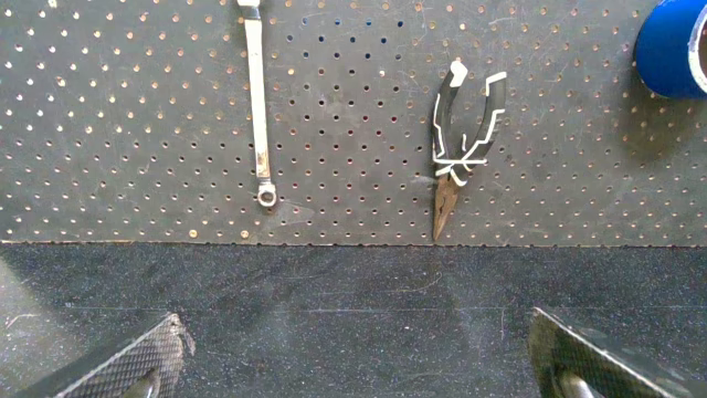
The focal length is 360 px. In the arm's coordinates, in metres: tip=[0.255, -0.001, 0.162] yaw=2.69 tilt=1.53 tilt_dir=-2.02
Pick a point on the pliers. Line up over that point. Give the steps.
Pliers: at (445, 113)
Spot straight below the gripper: below the image
Offset right in the image: about 0.073 m
Offset up in the image: about 0.257 m
Image right, in the arm's axes = (cos(yaw), sin(yaw)) = (cos(2.69), sin(2.69)) = (-0.900, 0.436)
Image up, in the arm's axes = (-sin(yaw), cos(yaw)) = (-0.436, -0.900)
Move = offset right * image right + offset up * image up = 0.073 * (-0.900, 0.436) + 0.257 * (-0.436, -0.900) = (-0.178, -0.199) m
New position = tip + move = (0.255, -0.001) + (-0.178, -0.199) = (0.077, -0.200) m
Length of the move = sqrt((-0.178)^2 + (-0.199)^2) = 0.267 m
Already lined up (within 0.02 m)? 0.267 >= 0.02, so no
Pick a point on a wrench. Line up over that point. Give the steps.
Wrench: at (255, 101)
Spot straight below the gripper: below the image
Offset right in the image: about -0.094 m
Offset up in the image: about 0.240 m
Image right, in the arm's axes = (cos(yaw), sin(yaw)) = (cos(2.69), sin(2.69)) = (-0.900, 0.436)
Image up, in the arm's axes = (-sin(yaw), cos(yaw)) = (-0.436, -0.900)
Move = offset right * image right + offset up * image up = -0.094 * (-0.900, 0.436) + 0.240 * (-0.436, -0.900) = (-0.020, -0.257) m
New position = tip + move = (0.255, -0.001) + (-0.020, -0.257) = (0.235, -0.258) m
Length of the move = sqrt((-0.020)^2 + (-0.257)^2) = 0.258 m
Already lined up (within 0.02 m)? 0.258 >= 0.02, so no
